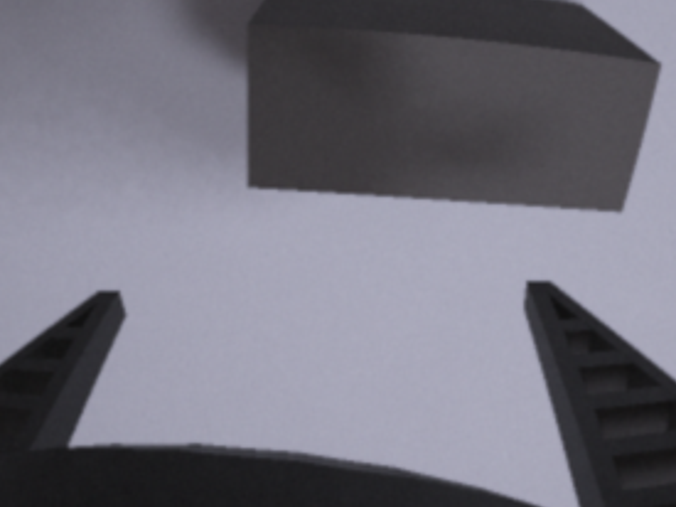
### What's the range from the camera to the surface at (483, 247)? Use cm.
25.4

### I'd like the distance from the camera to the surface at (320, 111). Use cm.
15.3

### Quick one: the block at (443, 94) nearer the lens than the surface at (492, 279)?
Yes

